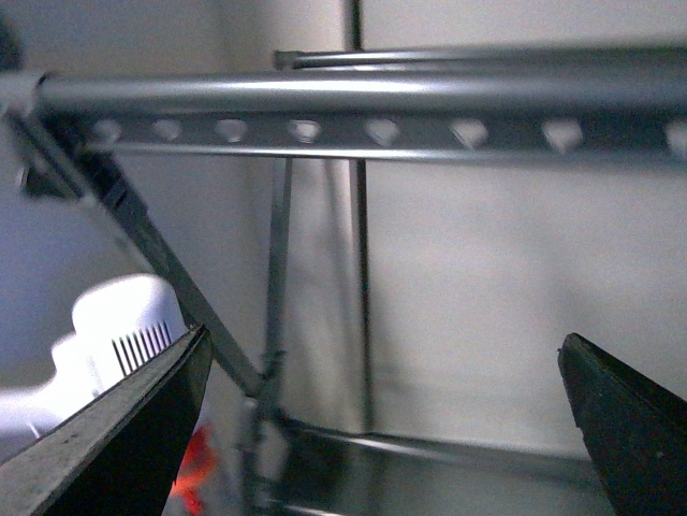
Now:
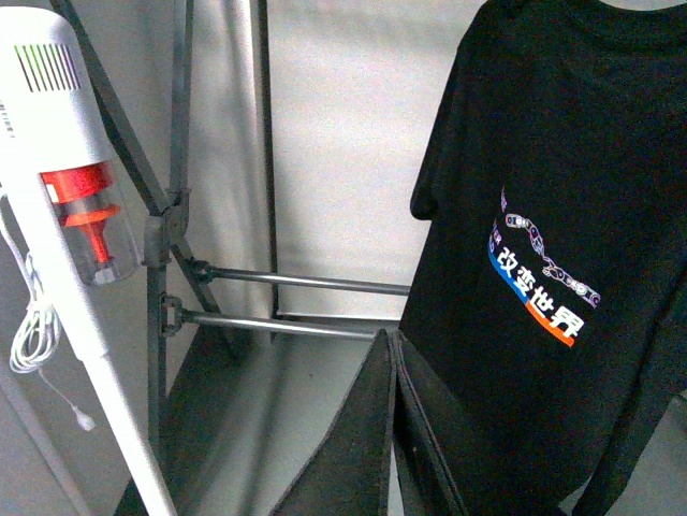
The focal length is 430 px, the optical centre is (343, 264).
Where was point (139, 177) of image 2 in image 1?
[232, 370]
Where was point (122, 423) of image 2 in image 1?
out of view
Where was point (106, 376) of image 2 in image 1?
out of view
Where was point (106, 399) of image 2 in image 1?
out of view
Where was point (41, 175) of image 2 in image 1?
hidden
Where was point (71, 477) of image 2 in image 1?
out of view
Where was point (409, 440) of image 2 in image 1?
on the gripper
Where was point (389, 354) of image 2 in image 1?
on the gripper
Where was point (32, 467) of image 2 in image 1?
out of view
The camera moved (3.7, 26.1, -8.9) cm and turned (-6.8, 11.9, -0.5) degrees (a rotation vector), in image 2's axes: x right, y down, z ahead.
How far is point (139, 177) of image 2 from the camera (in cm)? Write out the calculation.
In image 1: (232, 370)
Lens distortion: small
Corrected for the turn = (232, 370) rotated by (6.8, -11.9, 0.5) degrees = (133, 322)
Disparity in y = 322 - 177 = 145 px
Pixels from centre = 322 - 264 = 58 px
Depth = (focal length × move down - pixels from centre × move ahead) / disparity = (430 × 26.1 - 58 × (-8.9)) / 145 = (11223 - (-516.2)) / 145 = 11739.2 / 145 = 81.0 cm
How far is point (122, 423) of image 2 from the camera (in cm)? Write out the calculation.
In image 1: out of view, so can't triangulate
Depth by eye ≈ 65.5 cm
